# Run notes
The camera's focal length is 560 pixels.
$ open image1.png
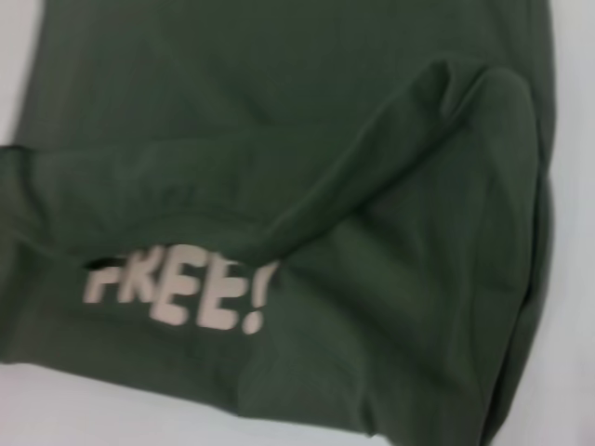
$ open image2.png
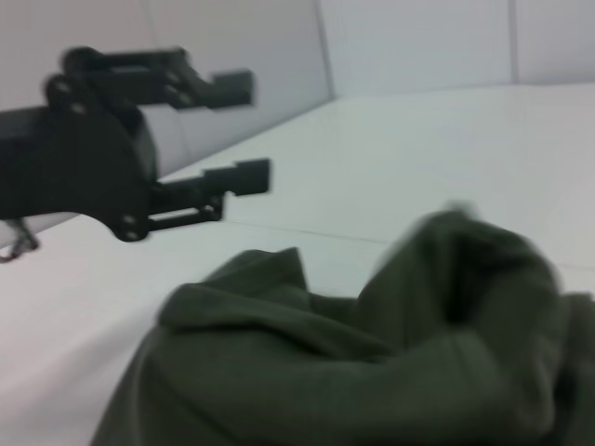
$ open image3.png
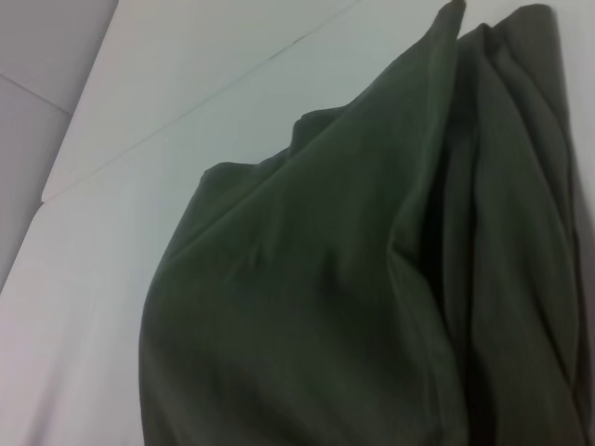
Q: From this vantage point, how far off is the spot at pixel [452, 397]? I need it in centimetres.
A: 21.9
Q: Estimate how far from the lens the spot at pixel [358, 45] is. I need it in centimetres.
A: 40.4
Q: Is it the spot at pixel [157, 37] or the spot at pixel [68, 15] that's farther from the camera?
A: spot at pixel [68, 15]
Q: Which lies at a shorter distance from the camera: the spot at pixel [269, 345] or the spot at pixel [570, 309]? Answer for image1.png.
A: spot at pixel [570, 309]
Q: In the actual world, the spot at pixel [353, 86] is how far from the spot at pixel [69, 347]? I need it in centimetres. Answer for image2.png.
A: 89.6
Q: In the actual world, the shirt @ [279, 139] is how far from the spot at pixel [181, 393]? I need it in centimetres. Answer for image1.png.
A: 17.5
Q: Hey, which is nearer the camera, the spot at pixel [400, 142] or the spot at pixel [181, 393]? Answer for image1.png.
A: spot at pixel [400, 142]
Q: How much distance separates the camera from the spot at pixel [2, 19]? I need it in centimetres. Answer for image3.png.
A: 94.5
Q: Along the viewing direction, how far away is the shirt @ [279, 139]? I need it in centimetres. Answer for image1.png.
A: 37.2
